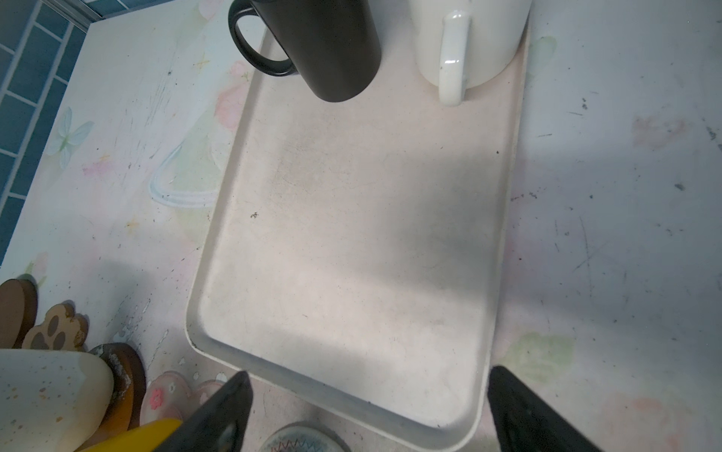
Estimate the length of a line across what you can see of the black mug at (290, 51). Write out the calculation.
Real span ~ 12.9 cm
Edge pixels: (240, 51), (380, 51)
Span in the image = 380 - 240 = 140 px
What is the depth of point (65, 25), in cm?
47.2
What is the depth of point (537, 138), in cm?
19.3
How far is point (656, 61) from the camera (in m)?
0.18
